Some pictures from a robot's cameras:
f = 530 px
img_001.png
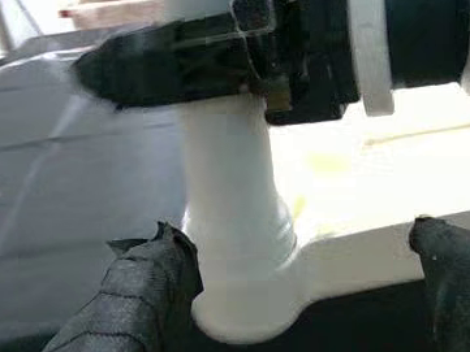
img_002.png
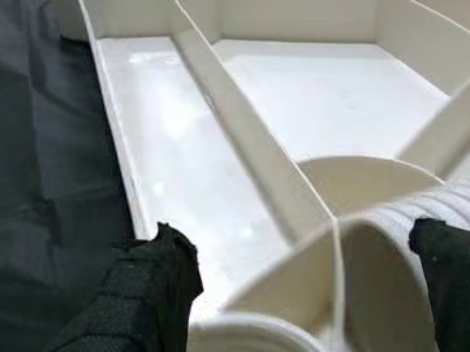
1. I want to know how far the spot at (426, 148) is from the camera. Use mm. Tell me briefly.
200 millimetres from the camera.
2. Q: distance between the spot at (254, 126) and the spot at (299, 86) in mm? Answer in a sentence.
The distance is about 73 millimetres.
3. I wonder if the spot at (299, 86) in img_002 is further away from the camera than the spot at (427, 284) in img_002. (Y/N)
Y
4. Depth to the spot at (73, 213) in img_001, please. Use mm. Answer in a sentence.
It's roughly 343 millimetres from the lens.
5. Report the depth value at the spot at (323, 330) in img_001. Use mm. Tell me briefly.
About 228 millimetres from the camera.
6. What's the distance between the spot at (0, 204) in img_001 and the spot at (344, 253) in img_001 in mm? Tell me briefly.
About 254 millimetres.
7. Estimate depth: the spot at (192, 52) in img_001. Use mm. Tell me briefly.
161 millimetres or so.
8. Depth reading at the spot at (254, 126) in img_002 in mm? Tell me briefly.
Close to 216 millimetres.
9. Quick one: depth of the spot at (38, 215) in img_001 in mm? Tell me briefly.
Looks like 350 millimetres.
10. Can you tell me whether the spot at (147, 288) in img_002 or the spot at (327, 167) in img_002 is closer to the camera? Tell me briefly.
The spot at (147, 288) in img_002.
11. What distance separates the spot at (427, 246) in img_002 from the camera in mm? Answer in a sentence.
That's 96 millimetres.
